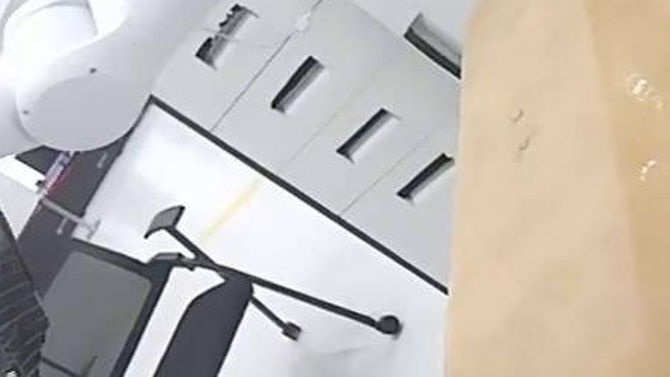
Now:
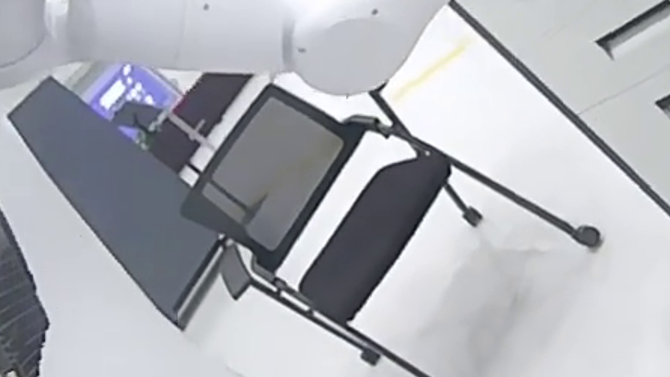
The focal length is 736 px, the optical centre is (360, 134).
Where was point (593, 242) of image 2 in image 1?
[394, 329]
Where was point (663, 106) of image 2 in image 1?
[404, 195]
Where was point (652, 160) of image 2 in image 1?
[411, 244]
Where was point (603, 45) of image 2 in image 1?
[343, 153]
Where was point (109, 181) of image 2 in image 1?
out of view
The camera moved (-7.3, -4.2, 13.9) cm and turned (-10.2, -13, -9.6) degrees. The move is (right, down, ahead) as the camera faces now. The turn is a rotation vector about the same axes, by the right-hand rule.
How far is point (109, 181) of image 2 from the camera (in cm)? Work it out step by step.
Match in image 1: out of view, so can't triangulate
Estimated depth ≈ 277.5 cm
